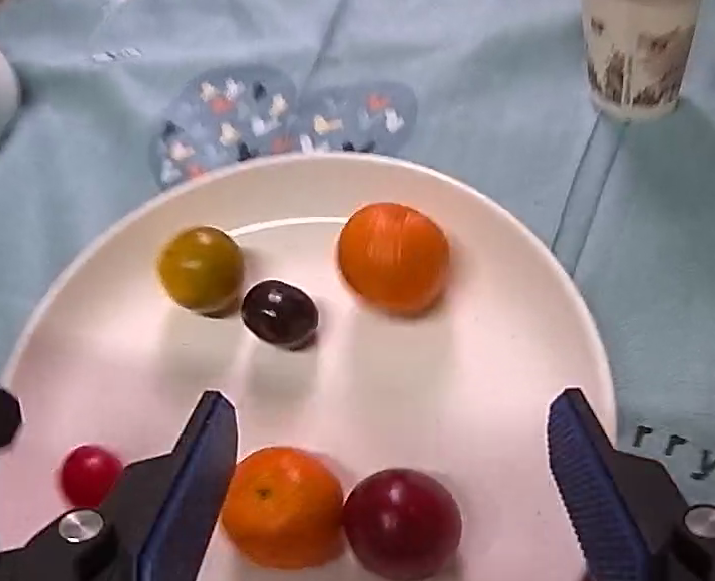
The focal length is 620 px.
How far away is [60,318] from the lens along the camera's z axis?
27.0cm

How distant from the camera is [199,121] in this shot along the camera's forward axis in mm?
368

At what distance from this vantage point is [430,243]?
0.240 m

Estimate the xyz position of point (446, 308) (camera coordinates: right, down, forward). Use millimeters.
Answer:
(37, 8, 254)

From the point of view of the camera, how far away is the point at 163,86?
392 millimetres

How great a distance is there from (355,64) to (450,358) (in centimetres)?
20.7

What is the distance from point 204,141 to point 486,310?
20.8 centimetres

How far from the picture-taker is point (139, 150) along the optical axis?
0.366 metres

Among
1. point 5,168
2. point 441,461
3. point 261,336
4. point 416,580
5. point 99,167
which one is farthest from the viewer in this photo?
point 5,168

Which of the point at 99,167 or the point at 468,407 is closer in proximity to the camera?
the point at 468,407

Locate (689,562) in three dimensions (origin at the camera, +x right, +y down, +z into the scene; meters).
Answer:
(0.043, 0.037, 0.068)

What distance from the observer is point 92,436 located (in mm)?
256

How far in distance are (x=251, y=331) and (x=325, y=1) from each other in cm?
26.8

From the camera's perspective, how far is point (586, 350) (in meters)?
0.207

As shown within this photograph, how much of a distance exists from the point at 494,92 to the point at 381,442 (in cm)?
20.4

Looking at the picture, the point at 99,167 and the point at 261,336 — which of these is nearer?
the point at 261,336

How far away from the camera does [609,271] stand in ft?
0.829

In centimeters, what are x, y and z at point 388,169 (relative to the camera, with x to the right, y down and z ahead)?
(1.4, -5.4, 27.3)

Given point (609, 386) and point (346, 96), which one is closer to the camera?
point (609, 386)

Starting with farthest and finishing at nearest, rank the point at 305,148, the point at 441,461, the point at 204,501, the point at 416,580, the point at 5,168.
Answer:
1. the point at 5,168
2. the point at 305,148
3. the point at 441,461
4. the point at 416,580
5. the point at 204,501

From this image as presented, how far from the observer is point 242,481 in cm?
20.2

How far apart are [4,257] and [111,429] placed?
16.1 centimetres

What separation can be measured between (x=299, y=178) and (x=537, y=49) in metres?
0.168
